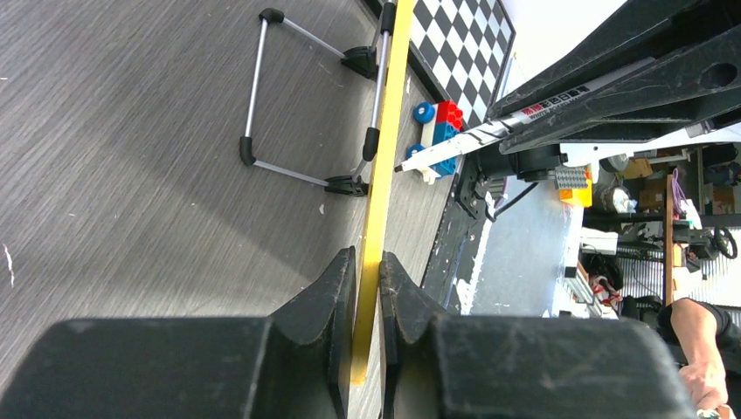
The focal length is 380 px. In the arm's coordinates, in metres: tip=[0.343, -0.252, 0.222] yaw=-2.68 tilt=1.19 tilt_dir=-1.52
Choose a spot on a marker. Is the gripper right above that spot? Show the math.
Marker: at (492, 131)
Spot straight below the gripper: (183, 261)
Offset right in the image ≈ 0.054 m
Offset up in the image ≈ 0.058 m
Image right, in the arm's axes = (cos(yaw), sin(yaw)) = (cos(-2.68), sin(-2.68)) = (-0.895, -0.445)
Image up, in the arm's axes = (-sin(yaw), cos(yaw)) = (0.445, -0.895)
Move = offset right × image right + offset up × image up = 0.054 × (-0.895, -0.445) + 0.058 × (0.445, -0.895) = (-0.023, -0.076) m
Goal = tip + move = (0.343, -0.252) + (-0.023, -0.076) = (0.320, -0.328) m
Distance to move = √((-0.023)² + (-0.076)²) = 0.079 m
Lined up (within 0.02 m)? 0.079 ≥ 0.02, so no
